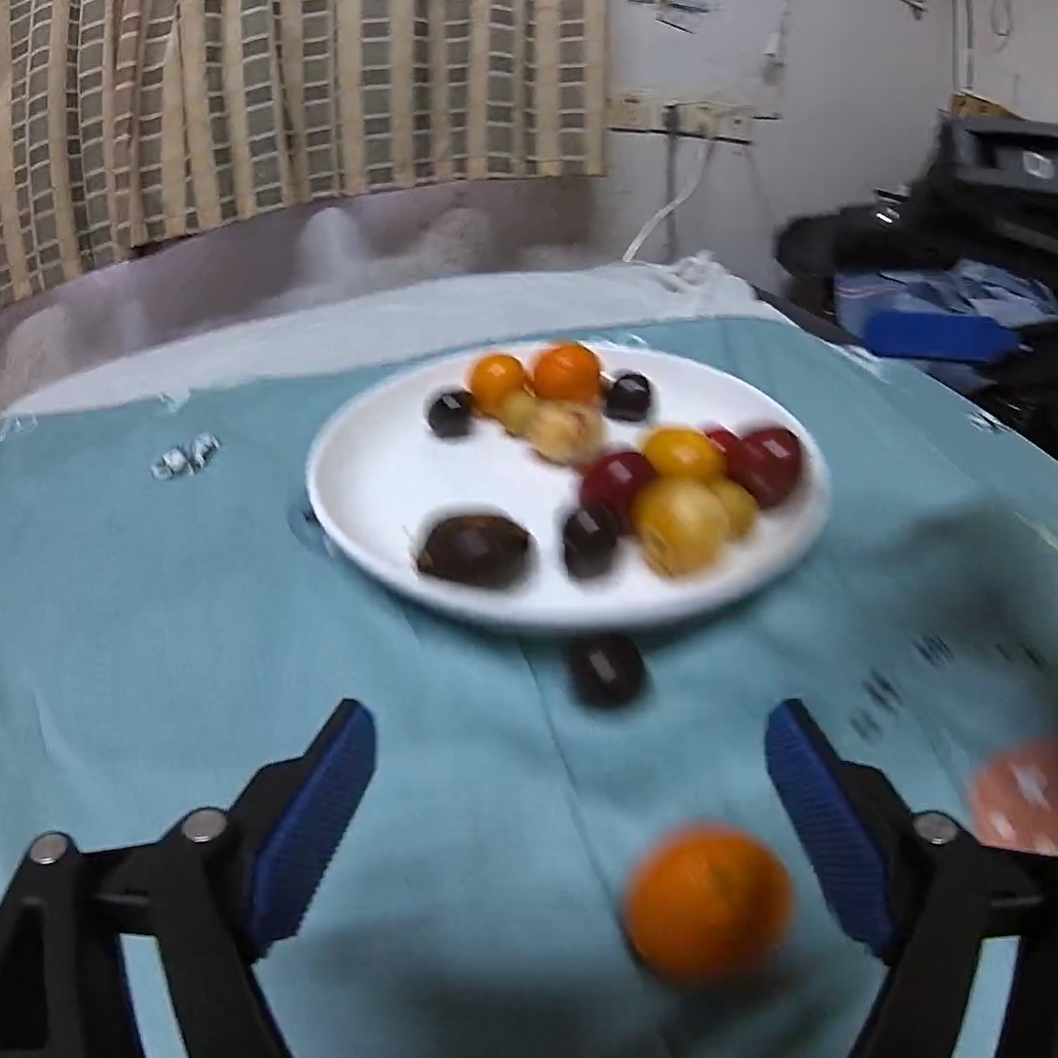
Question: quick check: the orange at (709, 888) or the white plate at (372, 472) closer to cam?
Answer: the orange

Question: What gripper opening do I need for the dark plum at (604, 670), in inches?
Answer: 1.0 in

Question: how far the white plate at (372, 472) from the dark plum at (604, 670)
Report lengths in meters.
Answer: 0.174 m

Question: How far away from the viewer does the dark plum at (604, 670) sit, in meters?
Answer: 0.200 m

